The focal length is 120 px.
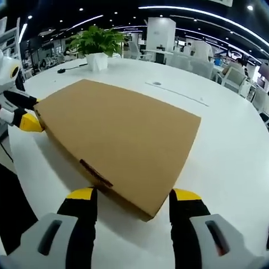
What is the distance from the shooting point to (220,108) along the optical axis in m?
0.398

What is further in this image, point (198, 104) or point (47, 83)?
point (47, 83)

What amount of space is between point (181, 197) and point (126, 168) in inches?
2.23

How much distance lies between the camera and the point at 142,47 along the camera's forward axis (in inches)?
176.00

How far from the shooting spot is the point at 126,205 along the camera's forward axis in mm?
96

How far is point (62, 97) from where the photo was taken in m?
0.195

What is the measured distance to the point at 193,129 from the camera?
143 mm

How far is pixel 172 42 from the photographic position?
154.60 inches

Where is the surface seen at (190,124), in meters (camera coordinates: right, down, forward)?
(0.078, -0.014, 0.150)

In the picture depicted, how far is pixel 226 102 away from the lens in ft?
1.536

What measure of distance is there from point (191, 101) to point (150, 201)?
42.9 centimetres

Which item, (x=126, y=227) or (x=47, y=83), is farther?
(x=47, y=83)

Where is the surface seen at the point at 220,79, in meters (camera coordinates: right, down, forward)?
(1.756, -1.119, 1.725)

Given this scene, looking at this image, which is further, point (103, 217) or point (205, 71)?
point (205, 71)

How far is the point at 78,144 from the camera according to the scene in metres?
0.120

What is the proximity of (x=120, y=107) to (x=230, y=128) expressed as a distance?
1.224 ft

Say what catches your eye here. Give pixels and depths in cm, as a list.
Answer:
- shoe box [120, 138]: 12.8 cm

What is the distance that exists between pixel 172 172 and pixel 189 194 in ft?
0.089
